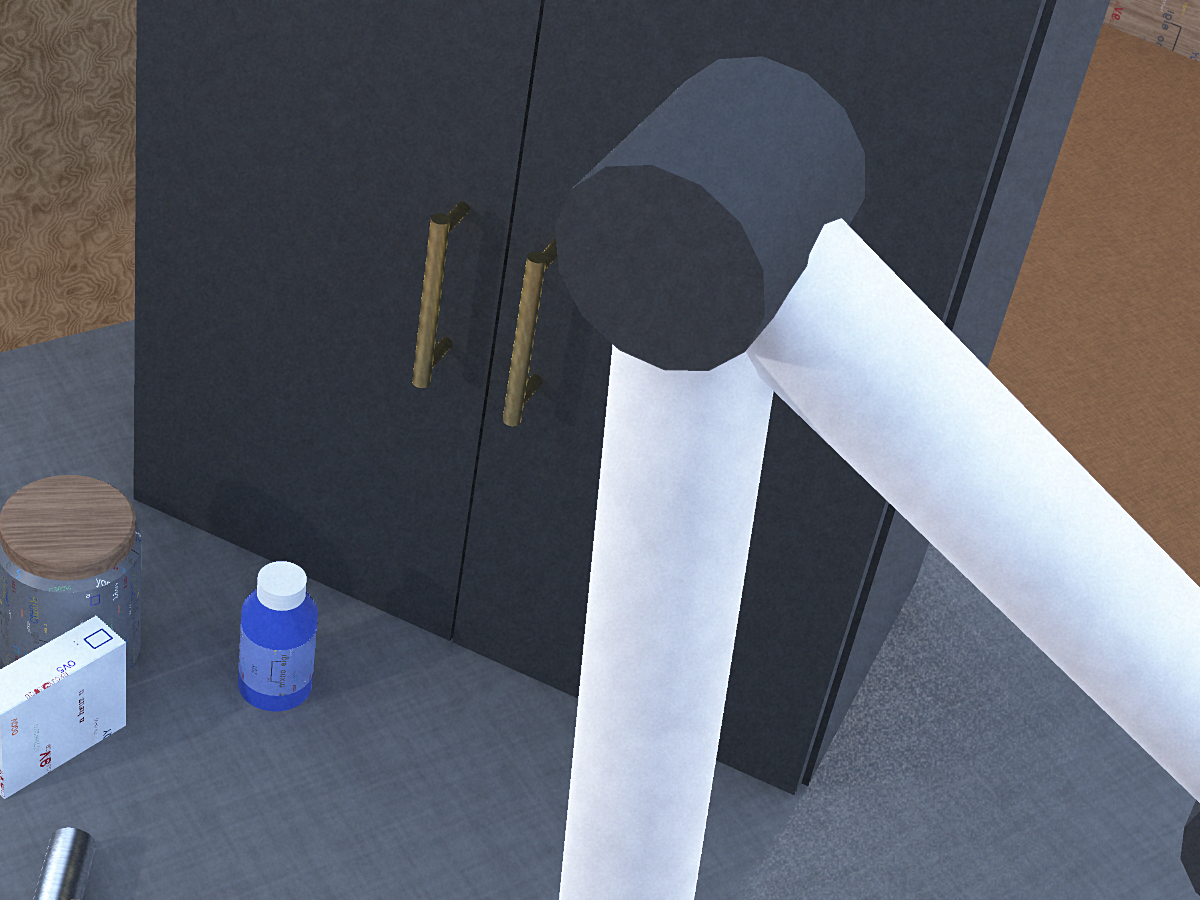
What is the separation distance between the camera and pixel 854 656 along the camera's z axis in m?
1.388

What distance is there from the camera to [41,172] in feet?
5.550

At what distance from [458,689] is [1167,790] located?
18.68 inches

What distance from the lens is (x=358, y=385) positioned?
1384 mm

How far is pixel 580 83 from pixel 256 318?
0.310 m

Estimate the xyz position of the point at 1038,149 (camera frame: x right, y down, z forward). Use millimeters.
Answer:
(243, -167, 1237)

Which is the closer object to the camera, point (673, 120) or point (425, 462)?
point (673, 120)

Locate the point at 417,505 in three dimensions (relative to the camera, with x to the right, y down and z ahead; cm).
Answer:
(-11.6, 3.5, 142.3)

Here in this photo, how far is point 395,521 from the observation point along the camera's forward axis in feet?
4.725

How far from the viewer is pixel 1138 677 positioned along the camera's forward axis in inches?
28.40

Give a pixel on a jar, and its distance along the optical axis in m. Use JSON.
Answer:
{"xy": [68, 564], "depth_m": 1.330}

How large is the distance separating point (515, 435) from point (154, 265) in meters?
0.257

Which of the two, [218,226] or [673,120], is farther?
[218,226]

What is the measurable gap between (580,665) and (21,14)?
0.621 meters

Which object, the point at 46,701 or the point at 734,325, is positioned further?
the point at 46,701

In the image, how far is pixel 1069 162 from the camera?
3.461m

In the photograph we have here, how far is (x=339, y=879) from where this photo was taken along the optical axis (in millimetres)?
1331

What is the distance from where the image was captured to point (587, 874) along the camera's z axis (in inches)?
32.52
